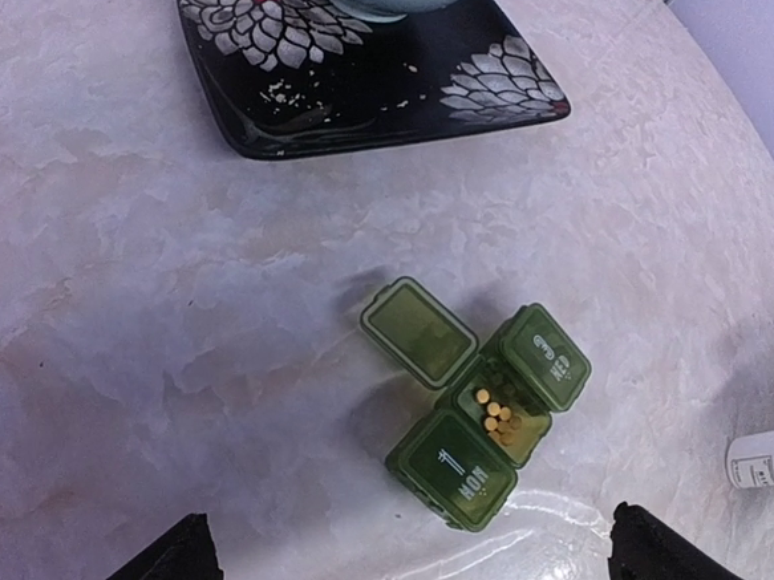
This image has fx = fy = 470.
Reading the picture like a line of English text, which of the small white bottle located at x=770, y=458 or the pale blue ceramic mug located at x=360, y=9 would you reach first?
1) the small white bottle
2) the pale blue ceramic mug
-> 2)
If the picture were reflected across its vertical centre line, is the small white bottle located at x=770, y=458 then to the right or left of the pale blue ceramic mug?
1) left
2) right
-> 1)
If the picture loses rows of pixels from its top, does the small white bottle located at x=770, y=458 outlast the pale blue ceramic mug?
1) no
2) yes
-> 2)
